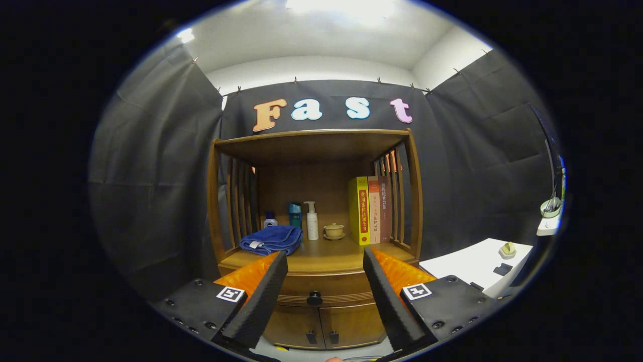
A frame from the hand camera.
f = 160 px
Q1. Let me know the depth of the folded blue towel seen at x=271, y=239. A rough figure will do.
A1. around 499 millimetres

Q2. Estimate the depth separation of the spot at pixel x=332, y=134 relative to the closed curved wooden drawer seen at x=321, y=286. A rough figure will do.
A2. around 87 millimetres

Q3. distance camera the wooden tabletop seen at x=326, y=254
A rough figure will do.
A3. around 497 millimetres

Q4. How far apart are the white pump bottle seen at x=312, y=221 and the wooden tabletop seen at x=326, y=254 in real space, point to point? A rough figure will do.
A4. around 222 millimetres

Q5. Less than 810 millimetres from the camera: is that where the spot at pixel x=315, y=121 is?
A5. no

Q6. Find the distance between the spot at pixel x=316, y=282 and the camera. A rough figure will do.
A6. around 356 millimetres

